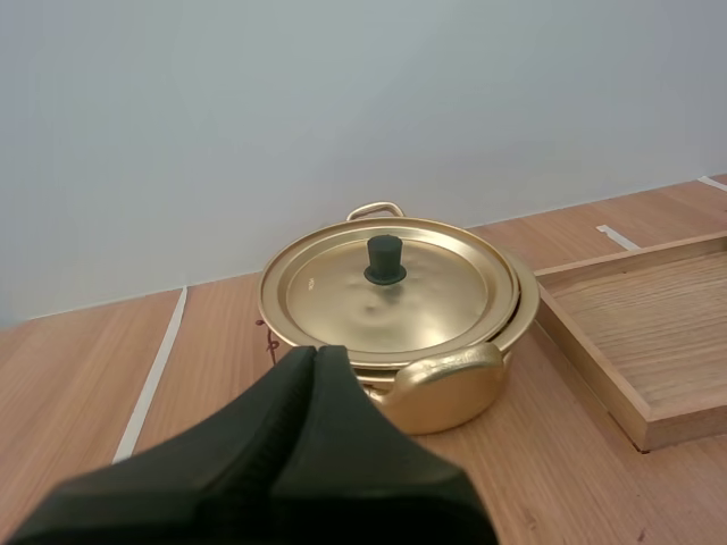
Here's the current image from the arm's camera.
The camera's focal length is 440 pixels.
I'd like the distance from the camera to pixel <295, 165>. (in millimetres)
445 millimetres
distance from camera to pixel <554, 403>? (in millimetres)
279 millimetres
How far is it from pixel <74, 292> over to pixel <295, 165>? (in millimetres)
284 millimetres
Give the depth of pixel <74, 292> relative to the camera. (in millimetres)
481 millimetres
How much distance separates the camera from pixel <469, 449>? (in millimetres)
261 millimetres
Quick one: depth of pixel <215, 135>? (in millimetres)
420 millimetres
